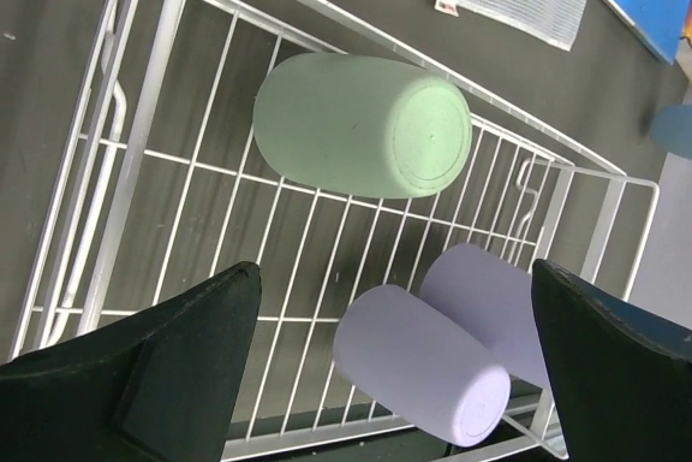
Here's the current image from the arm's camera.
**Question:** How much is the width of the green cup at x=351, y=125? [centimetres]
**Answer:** 6.4

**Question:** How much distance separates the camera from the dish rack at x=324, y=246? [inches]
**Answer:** 14.3

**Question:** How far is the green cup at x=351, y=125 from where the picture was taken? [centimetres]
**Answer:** 19.9

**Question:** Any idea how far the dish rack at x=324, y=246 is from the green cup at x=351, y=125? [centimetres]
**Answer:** 18.0

